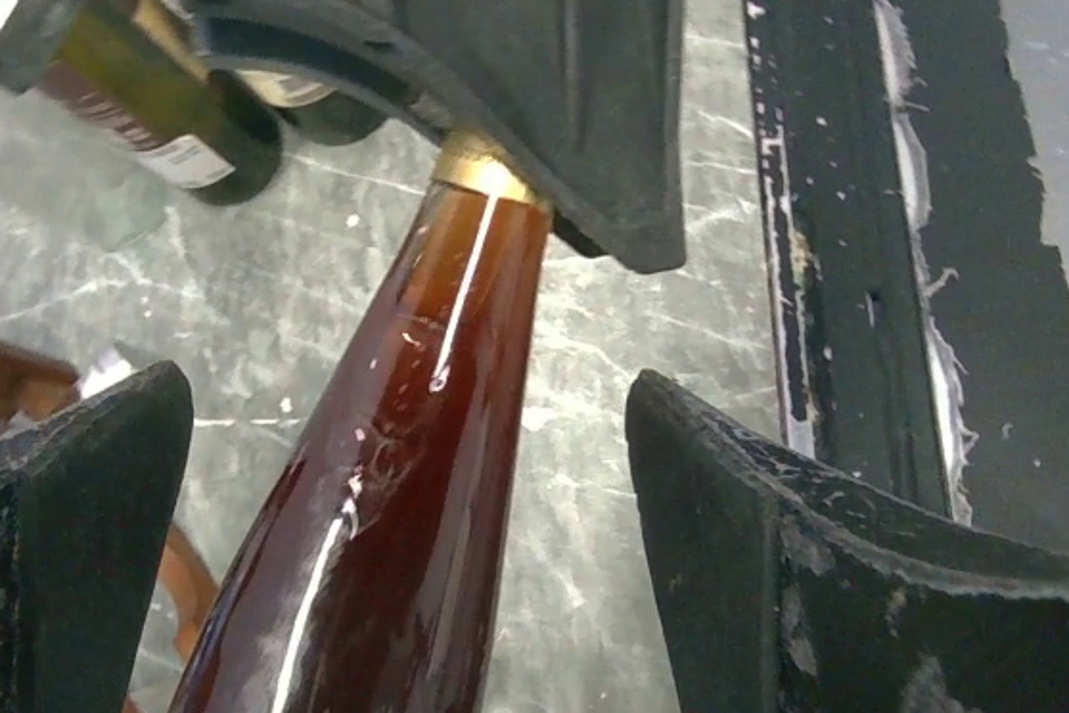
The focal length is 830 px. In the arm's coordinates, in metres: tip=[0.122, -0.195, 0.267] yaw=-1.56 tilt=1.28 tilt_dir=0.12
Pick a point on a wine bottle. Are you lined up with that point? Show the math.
Wine bottle: pixel (343, 646)
Where the gripper would land if lowered straight down: (442, 408)
Error right in the picture: about -0.016 m
Error up in the picture: about -0.044 m
Picture right, in the arm's axes = (cos(yaw), sin(yaw)) = (cos(-1.56), sin(-1.56)) = (0.011, -1.000)
Picture up, in the arm's axes = (-sin(yaw), cos(yaw)) = (1.000, 0.011)
Move = error right * picture right + error up * picture up = -0.016 * (0.011, -1.000) + (-0.044) * (1.000, 0.011) = (-0.044, 0.016) m
Goal = tip + move = (0.122, -0.195) + (-0.044, 0.016) = (0.078, -0.179) m
Length of the move = sqrt((-0.044)^2 + 0.016^2) = 0.047 m
Lined up (within 0.02 m)? 0.047 >= 0.02, so no
